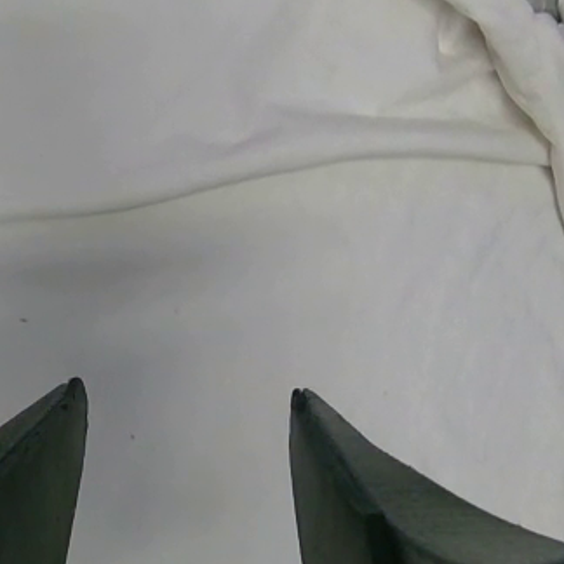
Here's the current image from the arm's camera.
Give the straight-line distance between the fabric located at (206, 159) and the tool tip. Report lengths in meters. Round it.

0.16 meters

